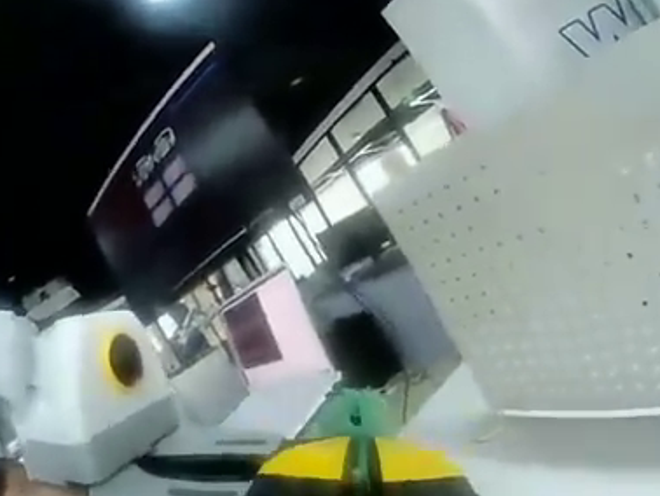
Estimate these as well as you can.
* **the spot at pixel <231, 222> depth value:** 65.5 cm.
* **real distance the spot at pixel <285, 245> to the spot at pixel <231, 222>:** 556.5 cm.
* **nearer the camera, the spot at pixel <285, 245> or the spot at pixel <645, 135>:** The spot at pixel <645, 135>.
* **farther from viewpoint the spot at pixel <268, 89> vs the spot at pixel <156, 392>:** The spot at pixel <268, 89>.
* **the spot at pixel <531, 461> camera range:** 34.5 cm.
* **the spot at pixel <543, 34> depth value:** 199.3 cm.
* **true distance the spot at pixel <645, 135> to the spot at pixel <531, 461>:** 38.1 cm.
